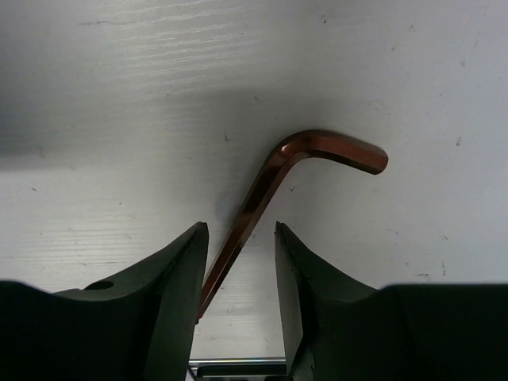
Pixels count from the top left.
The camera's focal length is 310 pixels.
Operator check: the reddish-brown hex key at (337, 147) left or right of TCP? Right
